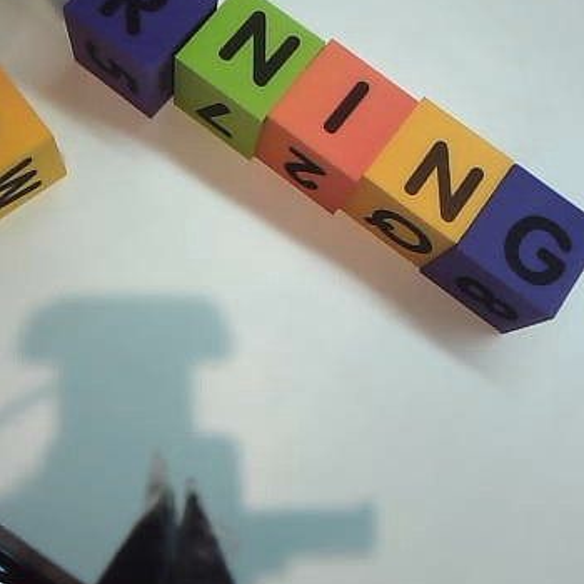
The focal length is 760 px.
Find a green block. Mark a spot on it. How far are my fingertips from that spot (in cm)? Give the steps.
Where the fingertips would meet: at (177, 511), depth: about 9.6 cm
Green block: at (251, 50), depth: about 33.7 cm
Ahead = object depth - fingertip depth = 33.7 - 9.6 = 24.1 cm
Right of the fingertips: about 1.0 cm
Down from the fingertips: about -11.1 cm
Straight-line distance = sqrt(ahead^2 + right^2 + down^2) = sqrt(24.1^2 + 1.0^2 + (-11.1)^2) = 26.6 cm
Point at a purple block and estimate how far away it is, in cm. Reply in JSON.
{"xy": [140, 9], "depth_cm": 33.8}
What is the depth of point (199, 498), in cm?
33.6
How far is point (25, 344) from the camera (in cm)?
34.5
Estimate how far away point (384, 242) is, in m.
0.375
